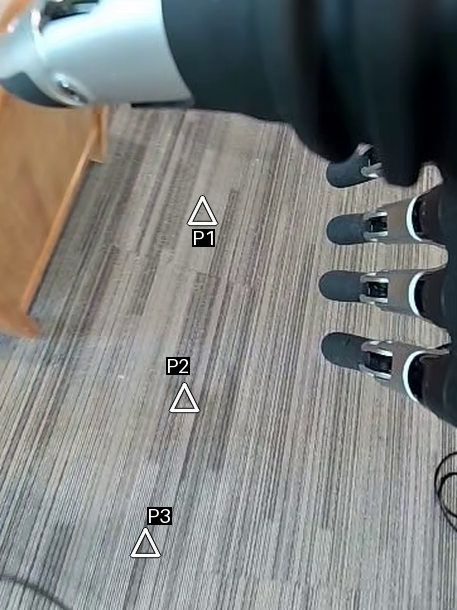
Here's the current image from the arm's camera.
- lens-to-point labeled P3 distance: 25 inches
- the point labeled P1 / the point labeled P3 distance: 21 inches
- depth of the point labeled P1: 30 inches
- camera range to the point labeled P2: 27 inches
